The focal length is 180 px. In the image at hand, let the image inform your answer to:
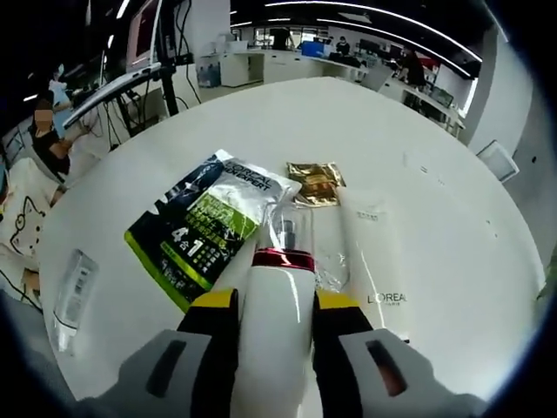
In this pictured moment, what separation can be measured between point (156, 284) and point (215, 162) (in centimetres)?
15.3

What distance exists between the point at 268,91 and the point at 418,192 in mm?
446

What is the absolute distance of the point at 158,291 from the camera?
11.7 centimetres

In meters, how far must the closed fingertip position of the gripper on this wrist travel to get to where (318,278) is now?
0.023

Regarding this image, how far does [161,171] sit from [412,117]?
0.738 meters

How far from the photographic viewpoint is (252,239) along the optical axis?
151 millimetres

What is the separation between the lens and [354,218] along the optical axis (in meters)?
0.160

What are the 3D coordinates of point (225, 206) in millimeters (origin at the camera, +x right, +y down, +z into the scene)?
(-47, -3, 170)

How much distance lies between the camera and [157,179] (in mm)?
198

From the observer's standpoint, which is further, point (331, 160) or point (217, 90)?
point (217, 90)

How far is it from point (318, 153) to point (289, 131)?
0.236 ft

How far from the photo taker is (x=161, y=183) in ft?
0.635

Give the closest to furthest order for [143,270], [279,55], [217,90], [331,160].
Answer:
[143,270]
[331,160]
[279,55]
[217,90]

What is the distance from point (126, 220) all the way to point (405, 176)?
14.63 inches

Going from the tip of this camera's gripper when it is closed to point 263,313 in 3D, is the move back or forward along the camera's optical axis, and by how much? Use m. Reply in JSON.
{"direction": "back", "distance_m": 0.048}

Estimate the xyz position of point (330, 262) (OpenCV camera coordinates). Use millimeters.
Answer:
(45, 43, 142)

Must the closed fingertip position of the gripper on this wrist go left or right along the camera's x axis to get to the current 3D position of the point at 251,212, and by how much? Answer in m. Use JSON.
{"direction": "left", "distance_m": 0.033}

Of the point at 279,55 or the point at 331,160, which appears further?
the point at 279,55

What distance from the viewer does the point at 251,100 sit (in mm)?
377

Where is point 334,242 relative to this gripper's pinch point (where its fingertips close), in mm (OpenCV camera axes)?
(40, -27, 26)

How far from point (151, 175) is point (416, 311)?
0.334 meters

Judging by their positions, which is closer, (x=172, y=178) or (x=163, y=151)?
(x=172, y=178)

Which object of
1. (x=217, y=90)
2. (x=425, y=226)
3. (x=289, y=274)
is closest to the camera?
(x=289, y=274)

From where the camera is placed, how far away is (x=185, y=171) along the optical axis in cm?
20.6

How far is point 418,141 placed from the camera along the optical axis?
0.316 metres

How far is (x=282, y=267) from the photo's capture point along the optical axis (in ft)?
0.314

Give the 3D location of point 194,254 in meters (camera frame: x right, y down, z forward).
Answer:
(-0.067, 0.037, 0.138)
